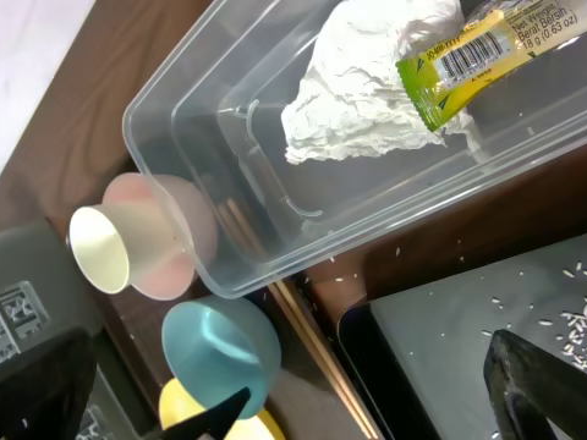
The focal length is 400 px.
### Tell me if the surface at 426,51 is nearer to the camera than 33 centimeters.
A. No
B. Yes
B

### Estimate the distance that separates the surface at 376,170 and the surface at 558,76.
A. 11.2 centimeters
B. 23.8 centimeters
A

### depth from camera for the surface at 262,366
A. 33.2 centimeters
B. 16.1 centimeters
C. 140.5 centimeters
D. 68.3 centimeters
A

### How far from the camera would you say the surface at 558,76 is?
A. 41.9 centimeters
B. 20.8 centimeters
B

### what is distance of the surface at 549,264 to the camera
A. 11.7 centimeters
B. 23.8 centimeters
B

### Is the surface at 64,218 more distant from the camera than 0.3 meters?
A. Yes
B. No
A

